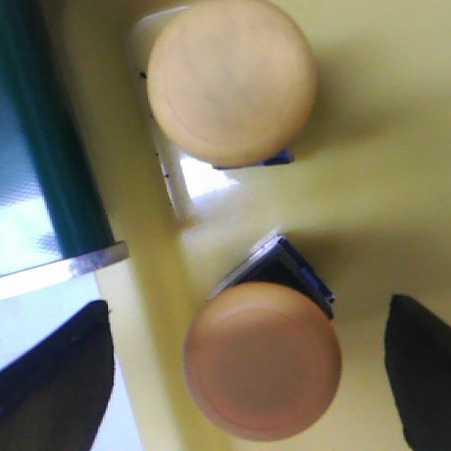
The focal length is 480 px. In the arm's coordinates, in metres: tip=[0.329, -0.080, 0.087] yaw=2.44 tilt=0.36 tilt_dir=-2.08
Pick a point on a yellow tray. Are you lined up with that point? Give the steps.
Yellow tray: pixel (423, 190)
Spot straight below the gripper: (261, 336)
Offset right in the picture ≈ 0.058 m
Offset up in the picture ≈ 0.036 m
Picture right, in the arm's axes = (cos(yaw), sin(yaw)) = (cos(2.44), sin(2.44)) = (-0.764, 0.645)
Picture up, in the arm's axes = (-sin(yaw), cos(yaw)) = (-0.645, -0.764)
Move = offset right * picture right + offset up * picture up = 0.058 * (-0.764, 0.645) + 0.036 * (-0.645, -0.764) = (-0.068, 0.010) m
Goal = tip + move = (0.329, -0.080) + (-0.068, 0.010) = (0.261, -0.070) m
Length of the move = sqrt((-0.068)^2 + 0.010^2) = 0.069 m
Lined up (within 0.02 m)? 0.069 >= 0.02, so no
